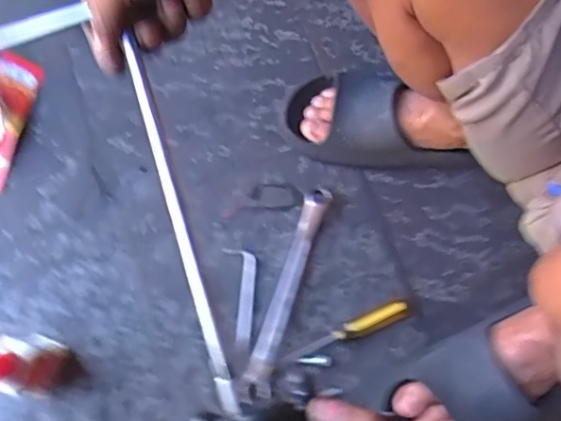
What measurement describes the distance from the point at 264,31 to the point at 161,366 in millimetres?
441

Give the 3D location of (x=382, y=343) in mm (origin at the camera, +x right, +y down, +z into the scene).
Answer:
(117, 151, 640)

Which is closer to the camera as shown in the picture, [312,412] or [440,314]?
[312,412]

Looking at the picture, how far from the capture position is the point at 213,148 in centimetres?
69.1

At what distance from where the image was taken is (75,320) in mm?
623

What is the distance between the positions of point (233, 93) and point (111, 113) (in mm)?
154

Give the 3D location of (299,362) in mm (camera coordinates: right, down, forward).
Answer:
(21, 168, 622)

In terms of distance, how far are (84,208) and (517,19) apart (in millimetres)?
507

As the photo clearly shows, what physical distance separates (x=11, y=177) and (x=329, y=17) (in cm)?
44.8

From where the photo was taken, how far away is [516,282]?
2.159ft

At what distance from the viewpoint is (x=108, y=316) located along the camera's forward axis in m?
0.629

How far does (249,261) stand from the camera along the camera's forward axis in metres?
0.651

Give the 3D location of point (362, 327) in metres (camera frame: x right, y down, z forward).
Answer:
(0.091, 0.130, 0.624)

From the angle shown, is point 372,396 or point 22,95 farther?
point 22,95

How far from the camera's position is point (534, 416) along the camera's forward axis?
1.939ft

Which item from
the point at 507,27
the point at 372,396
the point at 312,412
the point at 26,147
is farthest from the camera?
the point at 26,147

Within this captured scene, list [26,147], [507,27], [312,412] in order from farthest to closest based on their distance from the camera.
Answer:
[26,147] → [507,27] → [312,412]

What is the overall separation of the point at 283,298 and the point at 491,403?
0.246 m

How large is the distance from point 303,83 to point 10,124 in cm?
36.0

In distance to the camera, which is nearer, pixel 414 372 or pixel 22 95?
pixel 414 372

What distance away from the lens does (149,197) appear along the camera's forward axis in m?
0.662

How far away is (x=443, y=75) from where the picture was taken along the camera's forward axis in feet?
1.407

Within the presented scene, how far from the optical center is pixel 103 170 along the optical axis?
26.59 inches
